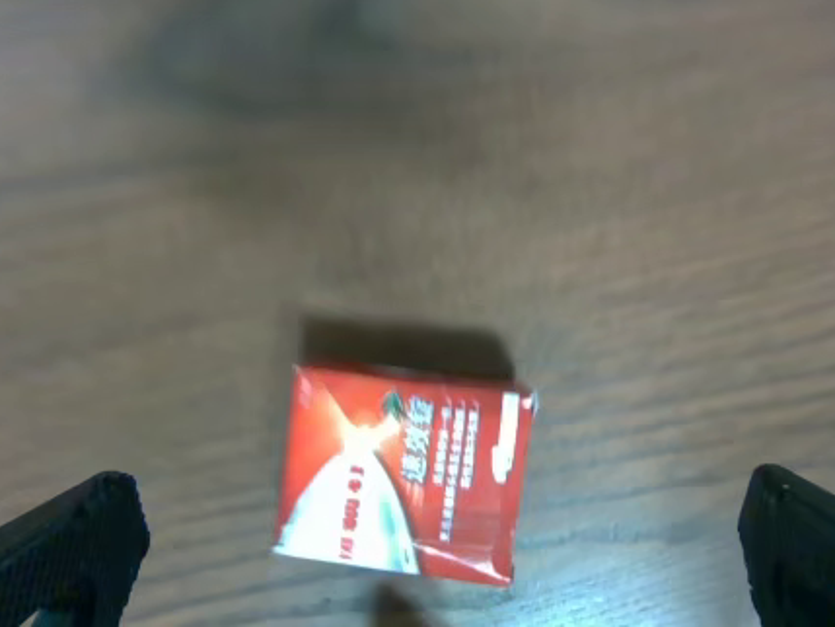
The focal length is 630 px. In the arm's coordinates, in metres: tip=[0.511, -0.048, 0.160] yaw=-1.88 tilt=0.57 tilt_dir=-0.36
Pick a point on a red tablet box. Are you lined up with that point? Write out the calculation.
Red tablet box: pixel (407, 442)
Where the gripper would land: (411, 414)
Offset right in the image ~ -0.001 m
Offset up in the image ~ -0.010 m
Image right, in the arm's axes = (cos(yaw), sin(yaw)) = (cos(-1.88), sin(-1.88)) = (-0.304, -0.953)
Image up, in the arm's axes = (-sin(yaw), cos(yaw)) = (0.953, -0.304)
Move = offset right * image right + offset up * image up = -0.001 * (-0.304, -0.953) + (-0.010) * (0.953, -0.304) = (-0.009, 0.004) m
New position = tip + move = (0.511, -0.048) + (-0.009, 0.004) = (0.502, -0.044) m
Distance to move = sqrt((-0.009)**2 + 0.004**2) = 0.010 m
Lined up (within 0.02 m)? 0.010 < 0.02, so yes
